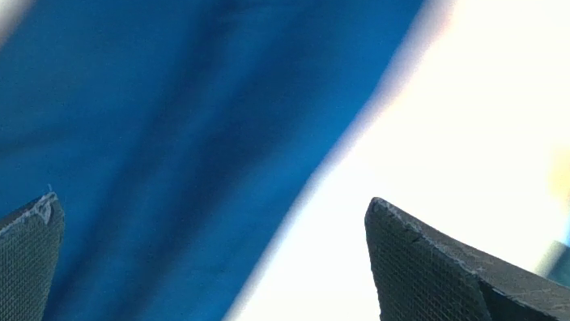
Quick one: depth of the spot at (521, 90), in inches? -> Approximately 16.5 in.
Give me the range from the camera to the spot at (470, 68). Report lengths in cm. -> Approximately 36.9 cm.
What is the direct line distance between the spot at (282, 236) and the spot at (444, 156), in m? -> Approximately 0.144 m.
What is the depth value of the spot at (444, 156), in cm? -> Approximately 37.5 cm.
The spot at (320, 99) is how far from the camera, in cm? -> Approximately 25.9 cm.
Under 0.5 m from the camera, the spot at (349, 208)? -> Yes.
